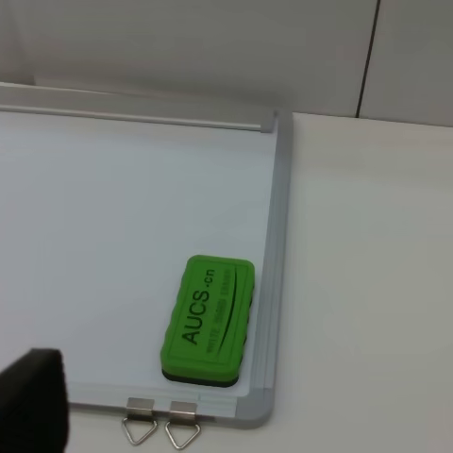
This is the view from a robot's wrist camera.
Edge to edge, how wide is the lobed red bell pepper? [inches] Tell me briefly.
I can't spot any lobed red bell pepper.
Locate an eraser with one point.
[209, 319]
